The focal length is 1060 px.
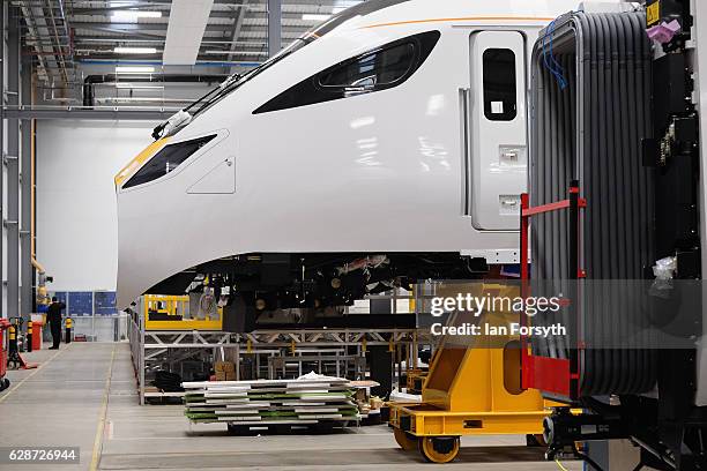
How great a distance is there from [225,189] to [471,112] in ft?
7.09

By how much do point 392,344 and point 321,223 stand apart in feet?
18.6

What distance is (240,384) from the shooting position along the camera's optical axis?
455 inches

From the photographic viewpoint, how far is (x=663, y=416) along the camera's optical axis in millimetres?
4359

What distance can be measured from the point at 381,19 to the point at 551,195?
14.7ft

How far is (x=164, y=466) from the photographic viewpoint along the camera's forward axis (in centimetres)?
927

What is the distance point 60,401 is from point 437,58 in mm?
9136

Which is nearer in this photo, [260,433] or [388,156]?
[388,156]

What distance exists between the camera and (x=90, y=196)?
3716 centimetres

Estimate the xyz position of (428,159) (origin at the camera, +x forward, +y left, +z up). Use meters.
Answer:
(8.77, -0.62, 0.63)

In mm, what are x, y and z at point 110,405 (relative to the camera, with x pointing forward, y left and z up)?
(14703, 3371, -2362)

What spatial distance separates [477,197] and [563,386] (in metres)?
4.32

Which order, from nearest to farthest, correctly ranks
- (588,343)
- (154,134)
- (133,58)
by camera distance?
(588,343) → (154,134) → (133,58)

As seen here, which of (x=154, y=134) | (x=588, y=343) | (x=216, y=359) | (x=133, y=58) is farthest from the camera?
(x=133, y=58)

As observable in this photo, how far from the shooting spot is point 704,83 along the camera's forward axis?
4312 mm

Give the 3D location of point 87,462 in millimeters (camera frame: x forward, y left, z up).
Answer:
(9523, 2391, -2038)

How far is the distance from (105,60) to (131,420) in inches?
951

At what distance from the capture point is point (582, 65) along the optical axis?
4574 millimetres

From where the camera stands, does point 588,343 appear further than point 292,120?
No

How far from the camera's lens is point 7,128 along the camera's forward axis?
101 feet

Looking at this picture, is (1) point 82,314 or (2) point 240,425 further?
(1) point 82,314

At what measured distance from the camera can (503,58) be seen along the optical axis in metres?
8.87

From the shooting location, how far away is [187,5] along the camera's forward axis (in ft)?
60.6
